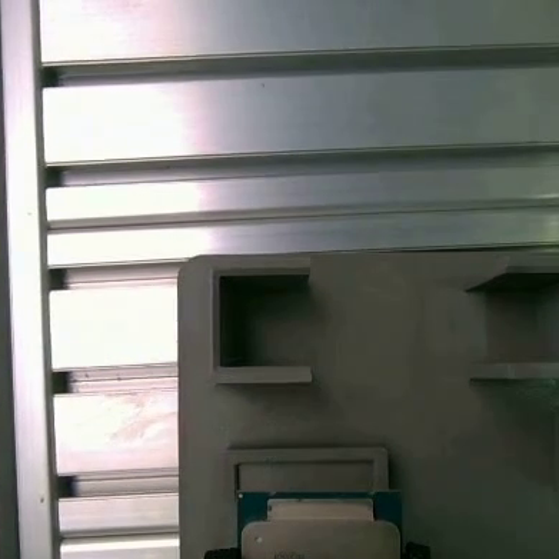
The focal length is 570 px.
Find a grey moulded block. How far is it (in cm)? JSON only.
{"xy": [542, 306], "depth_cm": 20.9}
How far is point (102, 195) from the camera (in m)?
0.220
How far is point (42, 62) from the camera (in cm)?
22.1
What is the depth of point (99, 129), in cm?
22.0
